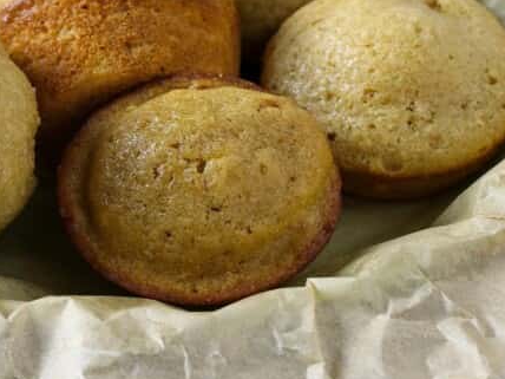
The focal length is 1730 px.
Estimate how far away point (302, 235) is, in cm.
36.5
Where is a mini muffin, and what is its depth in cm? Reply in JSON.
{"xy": [199, 190], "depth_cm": 36.0}
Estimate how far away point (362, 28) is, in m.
0.398
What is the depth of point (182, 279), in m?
0.361
